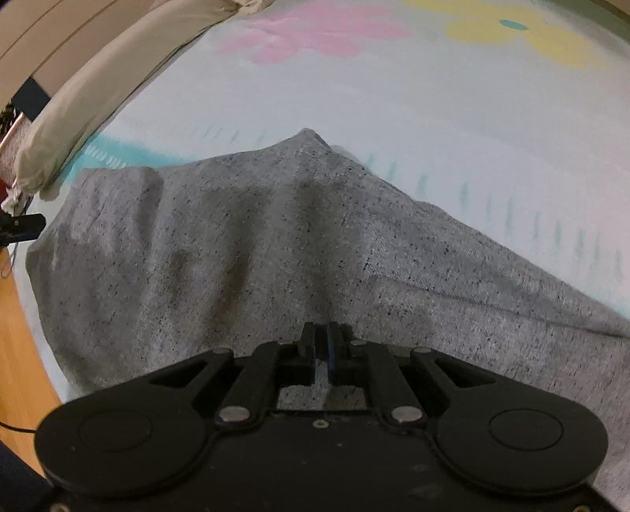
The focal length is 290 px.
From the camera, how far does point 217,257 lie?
0.17m

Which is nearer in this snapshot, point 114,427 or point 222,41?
point 114,427

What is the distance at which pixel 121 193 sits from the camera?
201 mm

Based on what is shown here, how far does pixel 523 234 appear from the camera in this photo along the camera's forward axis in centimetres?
16.1

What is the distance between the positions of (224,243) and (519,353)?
17.7 cm

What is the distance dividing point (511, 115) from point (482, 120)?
3.6cm

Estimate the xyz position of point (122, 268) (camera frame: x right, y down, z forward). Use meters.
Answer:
(-0.149, 0.005, 0.183)

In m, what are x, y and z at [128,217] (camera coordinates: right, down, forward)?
(-0.153, -0.036, 0.192)

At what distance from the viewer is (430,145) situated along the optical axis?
203 mm

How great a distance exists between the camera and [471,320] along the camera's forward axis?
0.13m

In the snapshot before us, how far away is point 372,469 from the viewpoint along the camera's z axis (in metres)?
0.04

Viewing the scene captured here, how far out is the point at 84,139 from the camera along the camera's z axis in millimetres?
337

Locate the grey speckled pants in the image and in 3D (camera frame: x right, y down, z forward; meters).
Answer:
(244, 244), at (-0.046, -0.010, 0.169)

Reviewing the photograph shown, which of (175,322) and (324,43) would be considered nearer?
(175,322)

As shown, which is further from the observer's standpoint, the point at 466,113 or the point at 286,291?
the point at 466,113

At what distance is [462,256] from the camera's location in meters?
0.14

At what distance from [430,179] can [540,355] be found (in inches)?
5.38

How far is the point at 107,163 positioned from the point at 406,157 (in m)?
0.36
